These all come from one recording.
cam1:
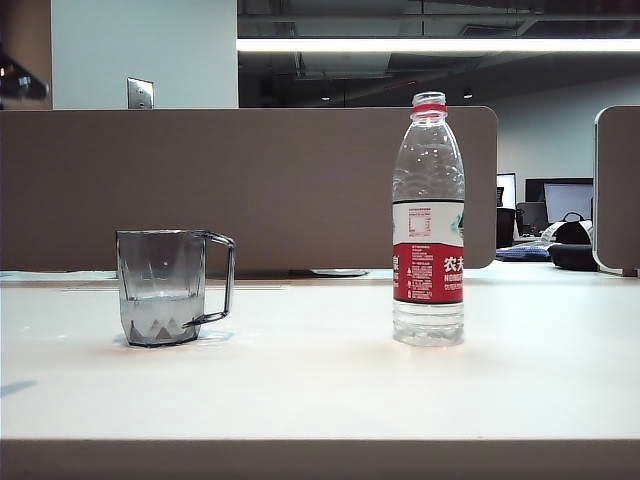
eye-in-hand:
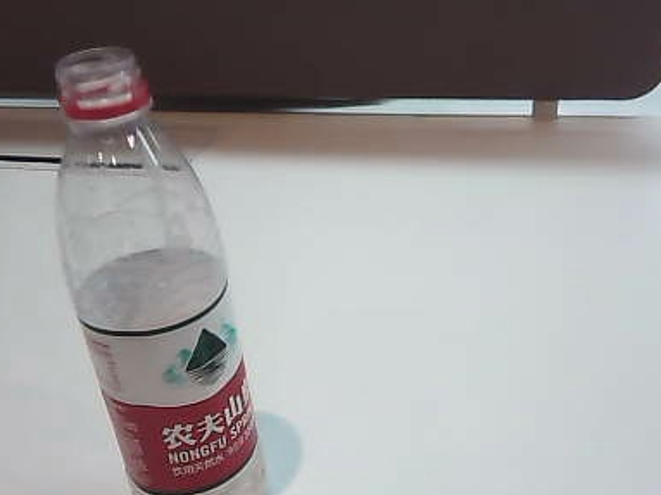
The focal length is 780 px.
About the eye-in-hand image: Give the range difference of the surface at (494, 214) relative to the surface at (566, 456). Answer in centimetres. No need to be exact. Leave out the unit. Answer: 22
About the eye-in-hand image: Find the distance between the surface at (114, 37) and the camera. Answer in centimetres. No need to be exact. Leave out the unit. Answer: 82
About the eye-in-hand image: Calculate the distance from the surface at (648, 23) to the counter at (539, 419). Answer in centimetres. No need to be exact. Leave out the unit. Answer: 41
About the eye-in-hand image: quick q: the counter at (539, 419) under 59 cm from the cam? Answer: yes
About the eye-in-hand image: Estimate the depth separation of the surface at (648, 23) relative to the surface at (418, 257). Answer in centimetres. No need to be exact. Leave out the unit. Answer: 11
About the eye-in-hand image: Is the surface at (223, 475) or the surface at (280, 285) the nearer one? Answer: surface at (223, 475)
